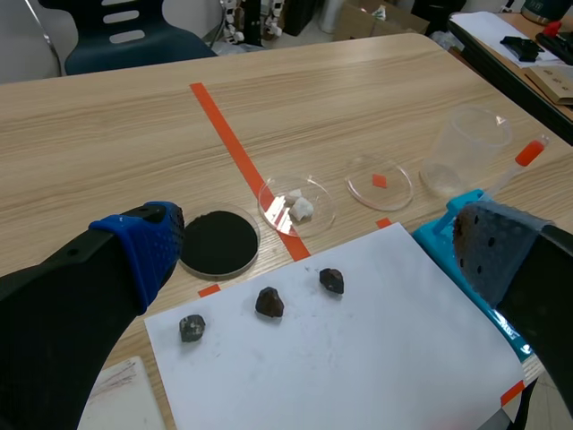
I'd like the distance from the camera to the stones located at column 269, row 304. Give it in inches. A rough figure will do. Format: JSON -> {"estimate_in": 13}
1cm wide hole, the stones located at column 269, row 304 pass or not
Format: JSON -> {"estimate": false}
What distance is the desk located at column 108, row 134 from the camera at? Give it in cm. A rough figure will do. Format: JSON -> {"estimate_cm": 44}
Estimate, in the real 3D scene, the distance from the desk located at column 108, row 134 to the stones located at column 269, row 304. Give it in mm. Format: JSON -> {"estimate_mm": 300}
